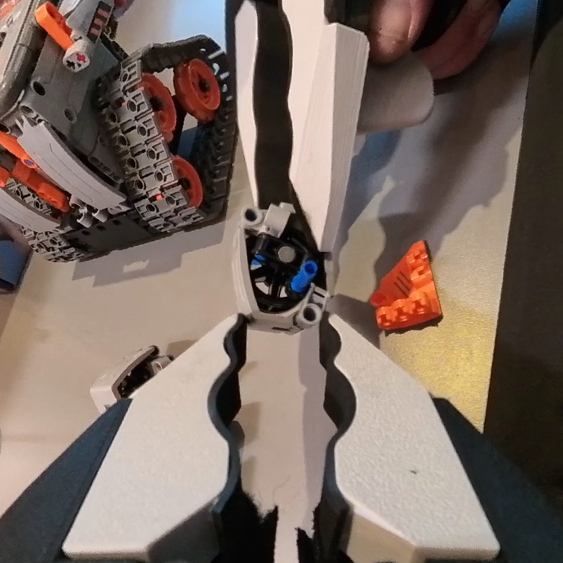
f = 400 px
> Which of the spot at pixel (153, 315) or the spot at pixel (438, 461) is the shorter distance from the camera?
The spot at pixel (438, 461)
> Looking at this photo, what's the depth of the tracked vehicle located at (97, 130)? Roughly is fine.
Around 25 cm
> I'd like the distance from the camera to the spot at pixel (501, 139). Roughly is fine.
Around 20 cm
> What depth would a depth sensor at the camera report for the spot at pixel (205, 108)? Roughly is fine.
Around 30 cm
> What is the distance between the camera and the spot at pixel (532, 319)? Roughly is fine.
Around 14 cm
